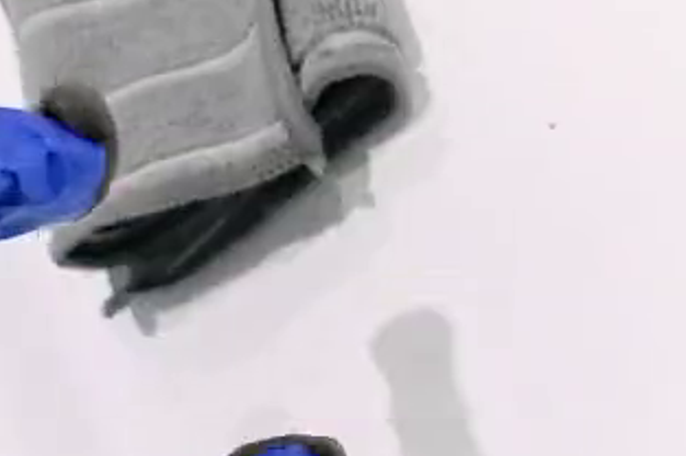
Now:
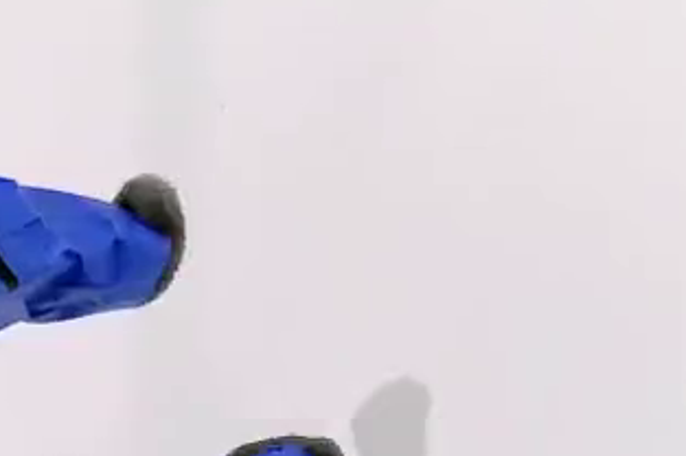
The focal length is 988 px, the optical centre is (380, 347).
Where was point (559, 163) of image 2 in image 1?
[417, 290]
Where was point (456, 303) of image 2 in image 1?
[360, 412]
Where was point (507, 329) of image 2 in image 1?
[411, 427]
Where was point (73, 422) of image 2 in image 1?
out of view
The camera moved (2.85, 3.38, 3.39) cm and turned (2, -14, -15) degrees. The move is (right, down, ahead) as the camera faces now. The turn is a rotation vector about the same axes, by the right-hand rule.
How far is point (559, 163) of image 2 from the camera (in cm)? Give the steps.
In image 1: (417, 290)
Lens distortion: small
Corrected for the turn = (417, 290) rotated by (-2, 14, 15) degrees = (673, 367)
Disparity in y = 367 - 163 = 204 px
Pixels from centre = 367 - 347 = 20 px
Depth = (focal length * move down - pixels from centre * move ahead) / disparity = (988 * 3.38 - 20 * 3.39) / 204 = (3339.44 - 67.8) / 204 = 3271.64 / 204 = 16.0 cm
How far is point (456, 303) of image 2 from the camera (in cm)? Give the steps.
In image 1: (360, 412)
Lens distortion: small
Corrected for the turn = (360, 412) rotated by (-2, 14, 15) degrees = (581, 473)
Disparity in y = 473 - 303 = 170 px
Pixels from centre = 473 - 347 = 126 px
Depth = (focal length * move down - pixels from centre * move ahead) / disparity = (988 * 3.38 - 126 * 3.39) / 170 = (3339.44 - 427.14) / 170 = 2912.3 / 170 = 17.1 cm
